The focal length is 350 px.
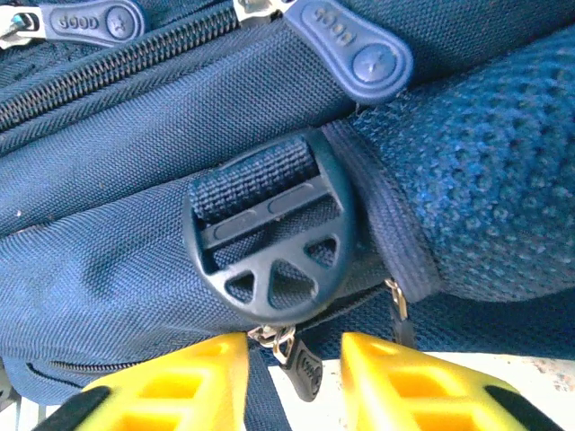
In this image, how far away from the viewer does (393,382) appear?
6.9 cm

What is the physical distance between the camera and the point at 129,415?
0.058 m

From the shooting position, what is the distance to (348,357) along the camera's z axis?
81 millimetres

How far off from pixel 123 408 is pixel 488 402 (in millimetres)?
60

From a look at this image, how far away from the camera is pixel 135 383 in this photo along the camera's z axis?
65 millimetres

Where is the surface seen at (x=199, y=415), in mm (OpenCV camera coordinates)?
(-14, 31, 55)

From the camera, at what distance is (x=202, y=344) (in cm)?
8.1

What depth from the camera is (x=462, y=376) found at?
0.215 feet

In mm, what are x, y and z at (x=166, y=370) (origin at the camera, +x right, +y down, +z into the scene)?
(-25, 31, 70)

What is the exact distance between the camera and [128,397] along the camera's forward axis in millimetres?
60

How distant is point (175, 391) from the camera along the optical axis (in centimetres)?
7.3

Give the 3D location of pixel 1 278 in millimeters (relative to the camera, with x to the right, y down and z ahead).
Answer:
(-81, 17, 98)

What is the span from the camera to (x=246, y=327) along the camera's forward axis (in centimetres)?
9.6

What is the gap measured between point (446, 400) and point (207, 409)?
40 mm
